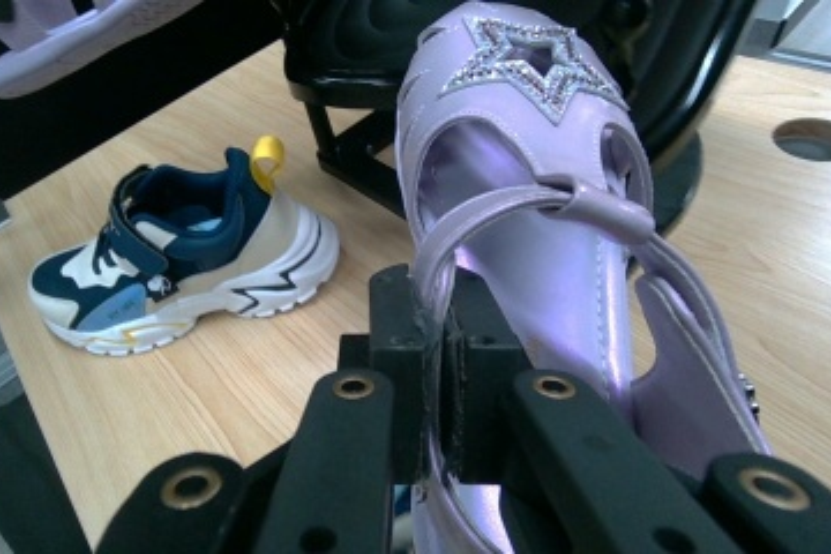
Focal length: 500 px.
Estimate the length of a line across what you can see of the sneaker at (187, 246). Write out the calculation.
True size ≈ 20.4 cm
Endpoints: (31, 290), (313, 211)
Apparent size = √((313 - 31)² + (290 - 211)²) = 293 px
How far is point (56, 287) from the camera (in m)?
0.342
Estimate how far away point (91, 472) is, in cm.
30.2
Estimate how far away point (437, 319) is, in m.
0.093
